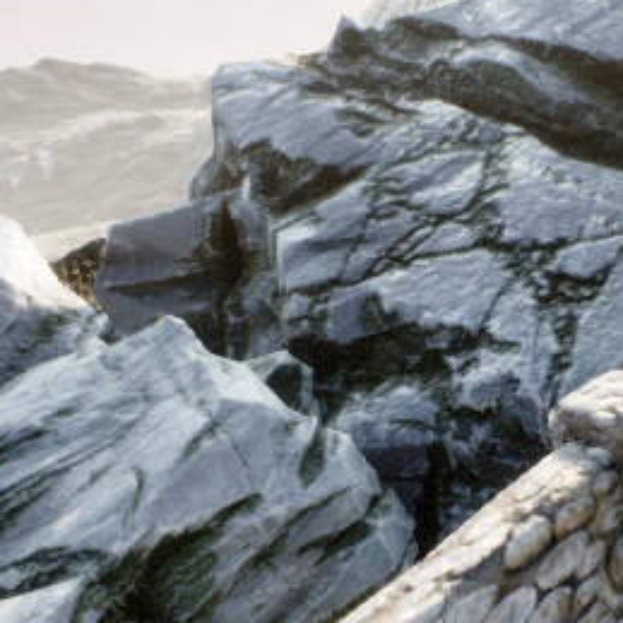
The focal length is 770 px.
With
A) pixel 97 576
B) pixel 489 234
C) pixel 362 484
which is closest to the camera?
pixel 97 576

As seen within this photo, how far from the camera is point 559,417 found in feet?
14.8

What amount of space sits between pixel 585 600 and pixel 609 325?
4517 mm

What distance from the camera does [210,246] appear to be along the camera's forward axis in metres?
15.0

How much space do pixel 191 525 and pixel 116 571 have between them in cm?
67

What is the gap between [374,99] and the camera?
43.9ft

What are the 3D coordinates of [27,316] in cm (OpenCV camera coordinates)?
(-389, 7, 1223)

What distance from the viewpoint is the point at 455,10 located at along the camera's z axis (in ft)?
46.5

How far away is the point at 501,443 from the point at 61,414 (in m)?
4.77

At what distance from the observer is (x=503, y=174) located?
10.6 metres

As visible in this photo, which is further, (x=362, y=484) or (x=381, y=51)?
(x=381, y=51)

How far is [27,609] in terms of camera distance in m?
6.34

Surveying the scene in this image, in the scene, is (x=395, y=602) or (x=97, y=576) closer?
(x=395, y=602)

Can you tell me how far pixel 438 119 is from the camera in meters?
12.3

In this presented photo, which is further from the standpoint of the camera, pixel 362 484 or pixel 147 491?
pixel 362 484

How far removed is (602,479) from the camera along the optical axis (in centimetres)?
406

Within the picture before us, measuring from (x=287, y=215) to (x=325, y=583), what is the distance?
261 inches

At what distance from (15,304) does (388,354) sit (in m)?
5.67

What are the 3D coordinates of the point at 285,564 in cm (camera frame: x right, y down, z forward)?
(-19, 240, 756)

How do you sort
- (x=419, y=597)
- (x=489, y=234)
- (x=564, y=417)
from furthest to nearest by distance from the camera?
(x=489, y=234), (x=564, y=417), (x=419, y=597)

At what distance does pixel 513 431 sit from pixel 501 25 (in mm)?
8231

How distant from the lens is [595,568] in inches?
159

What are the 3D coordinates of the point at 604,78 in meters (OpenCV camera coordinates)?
(4.75, -3.80, 11.77)
